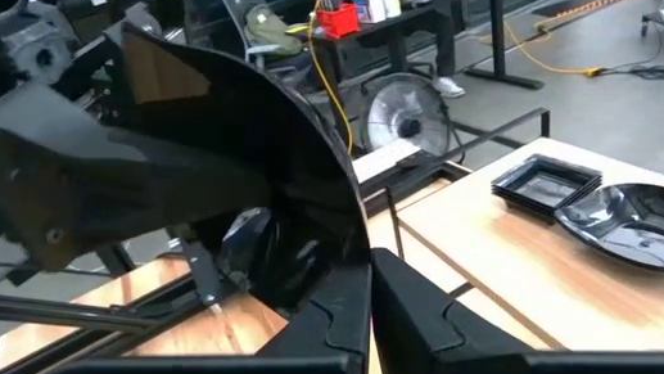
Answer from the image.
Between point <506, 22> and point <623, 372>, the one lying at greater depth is point <506, 22>.
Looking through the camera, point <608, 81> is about 105.9 inches away.
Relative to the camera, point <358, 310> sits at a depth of 2.8 inches.
